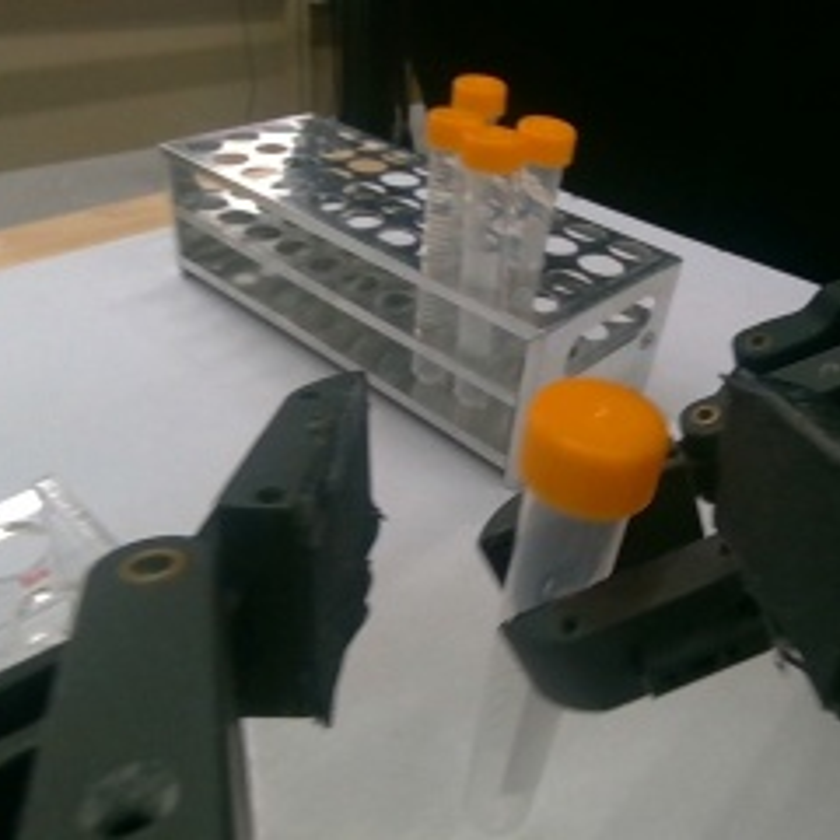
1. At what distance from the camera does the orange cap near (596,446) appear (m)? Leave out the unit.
0.115
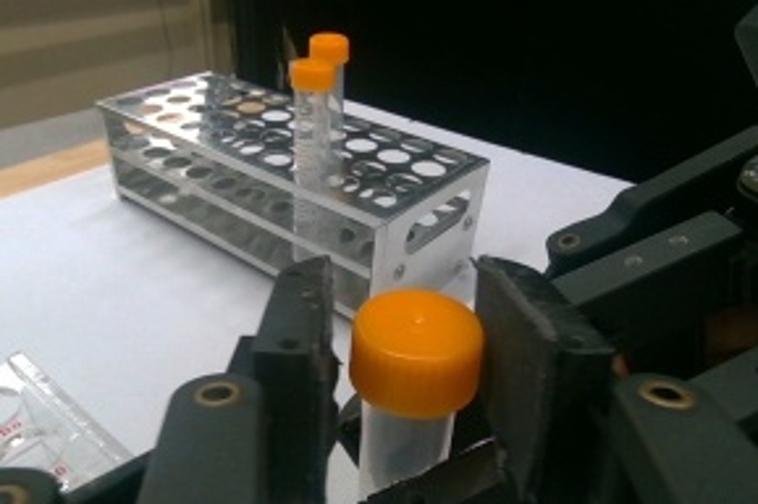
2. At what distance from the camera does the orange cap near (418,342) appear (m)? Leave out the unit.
0.090
